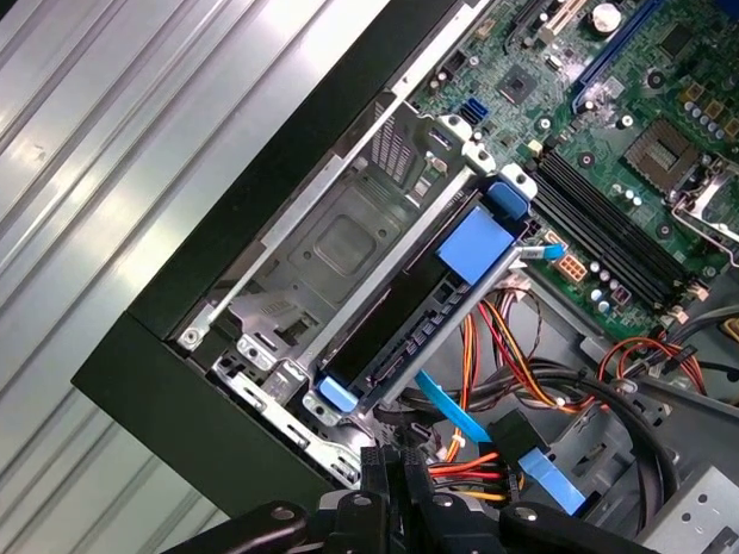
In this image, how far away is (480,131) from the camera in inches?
13.18

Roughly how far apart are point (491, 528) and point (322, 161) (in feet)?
0.439

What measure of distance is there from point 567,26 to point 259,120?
9.13 inches

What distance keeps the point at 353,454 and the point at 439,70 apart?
0.267 metres

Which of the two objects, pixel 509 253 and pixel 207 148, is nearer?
pixel 509 253

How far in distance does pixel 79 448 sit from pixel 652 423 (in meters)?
0.404

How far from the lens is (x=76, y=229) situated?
351 mm

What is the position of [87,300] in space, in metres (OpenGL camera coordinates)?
(-0.213, -0.018, -0.352)

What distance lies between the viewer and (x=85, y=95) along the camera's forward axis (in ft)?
1.147

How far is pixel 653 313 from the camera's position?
0.337 meters

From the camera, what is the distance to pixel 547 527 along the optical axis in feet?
0.328

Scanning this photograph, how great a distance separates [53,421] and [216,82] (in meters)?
0.285

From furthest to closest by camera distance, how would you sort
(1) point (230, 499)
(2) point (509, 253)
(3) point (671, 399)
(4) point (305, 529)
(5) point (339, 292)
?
(5) point (339, 292) → (3) point (671, 399) → (2) point (509, 253) → (1) point (230, 499) → (4) point (305, 529)

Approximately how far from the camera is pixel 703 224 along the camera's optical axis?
32.7 centimetres

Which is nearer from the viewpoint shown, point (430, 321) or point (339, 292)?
point (430, 321)

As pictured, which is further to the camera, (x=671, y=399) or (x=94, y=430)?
(x=94, y=430)

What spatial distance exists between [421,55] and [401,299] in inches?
3.80

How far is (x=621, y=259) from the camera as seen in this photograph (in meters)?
0.330

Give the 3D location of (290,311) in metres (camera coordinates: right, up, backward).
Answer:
(-0.050, -0.022, -0.298)

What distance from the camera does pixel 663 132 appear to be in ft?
1.098

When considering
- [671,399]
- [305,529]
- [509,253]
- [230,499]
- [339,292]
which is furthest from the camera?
[339,292]

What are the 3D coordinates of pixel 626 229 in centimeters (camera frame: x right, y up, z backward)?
(18.1, 3.4, -33.1)

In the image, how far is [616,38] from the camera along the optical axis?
0.336m
